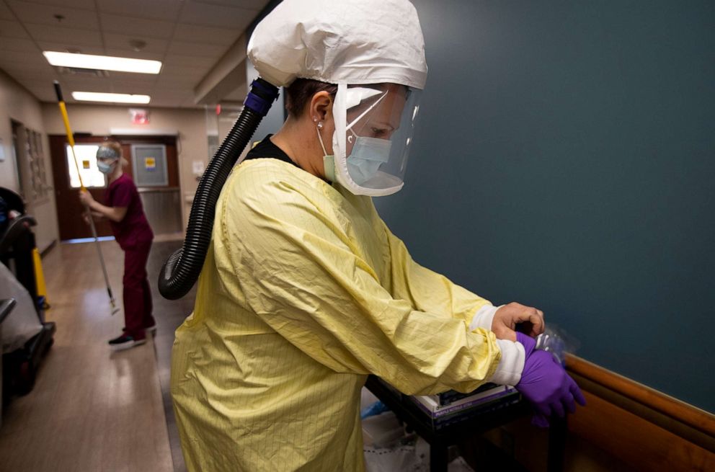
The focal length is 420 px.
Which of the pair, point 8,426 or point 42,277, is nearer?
point 8,426

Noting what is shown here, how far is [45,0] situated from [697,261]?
4231mm

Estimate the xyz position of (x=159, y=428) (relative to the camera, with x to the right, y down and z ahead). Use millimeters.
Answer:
(-1015, 987, 2162)

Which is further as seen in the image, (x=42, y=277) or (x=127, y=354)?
(x=42, y=277)

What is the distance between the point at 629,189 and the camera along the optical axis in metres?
1.01

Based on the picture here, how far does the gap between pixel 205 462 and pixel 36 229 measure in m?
6.57

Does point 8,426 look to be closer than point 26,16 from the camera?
Yes

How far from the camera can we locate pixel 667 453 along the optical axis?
0.96 meters

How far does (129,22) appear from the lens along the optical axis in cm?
366

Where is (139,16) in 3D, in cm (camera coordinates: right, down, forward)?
(-183, -184, 354)

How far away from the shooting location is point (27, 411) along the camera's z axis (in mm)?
2279

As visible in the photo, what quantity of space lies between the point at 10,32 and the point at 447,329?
196 inches

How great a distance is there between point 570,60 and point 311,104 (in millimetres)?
752

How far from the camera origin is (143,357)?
2.92 meters

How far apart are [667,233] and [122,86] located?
714 cm

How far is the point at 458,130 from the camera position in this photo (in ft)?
5.05

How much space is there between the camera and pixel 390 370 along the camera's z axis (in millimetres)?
726

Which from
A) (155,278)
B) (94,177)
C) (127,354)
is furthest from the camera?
(94,177)

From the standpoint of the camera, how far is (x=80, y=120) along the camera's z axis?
7.77m

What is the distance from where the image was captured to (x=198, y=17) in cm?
363

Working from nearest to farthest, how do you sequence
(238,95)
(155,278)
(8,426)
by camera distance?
1. (8,426)
2. (155,278)
3. (238,95)

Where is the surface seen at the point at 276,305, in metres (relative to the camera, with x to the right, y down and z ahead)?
(-0.14, 0.12, 0.70)

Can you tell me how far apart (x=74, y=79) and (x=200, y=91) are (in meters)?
1.61
